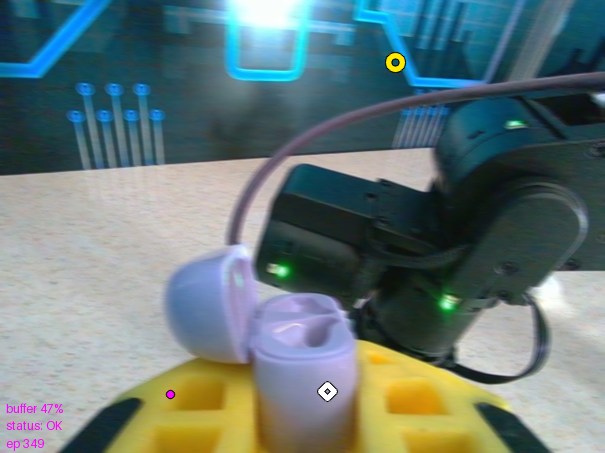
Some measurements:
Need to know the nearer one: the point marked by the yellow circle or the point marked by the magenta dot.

point marked by the magenta dot

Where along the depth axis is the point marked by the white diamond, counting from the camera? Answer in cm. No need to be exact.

6

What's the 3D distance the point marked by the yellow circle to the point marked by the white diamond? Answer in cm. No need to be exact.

75

